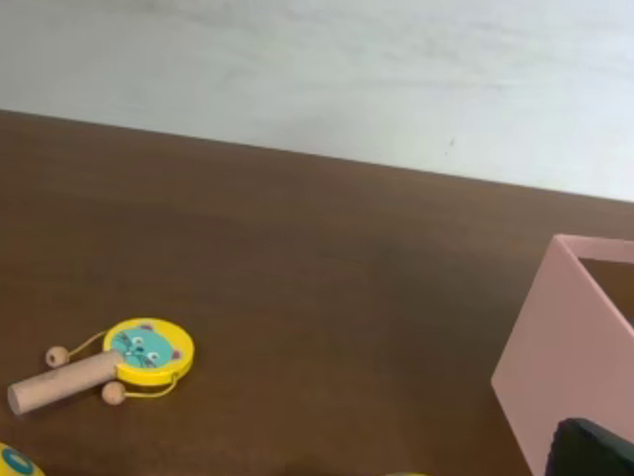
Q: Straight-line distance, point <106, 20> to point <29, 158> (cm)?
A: 14.8
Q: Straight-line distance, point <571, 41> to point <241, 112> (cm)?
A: 30.4
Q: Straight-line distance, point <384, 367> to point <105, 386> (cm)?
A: 16.0
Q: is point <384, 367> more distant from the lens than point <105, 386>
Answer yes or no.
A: Yes
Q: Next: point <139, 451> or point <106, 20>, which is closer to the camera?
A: point <139, 451>
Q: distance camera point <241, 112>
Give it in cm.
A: 60.5
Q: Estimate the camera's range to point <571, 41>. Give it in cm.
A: 57.4
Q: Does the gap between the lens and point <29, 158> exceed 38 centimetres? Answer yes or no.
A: Yes
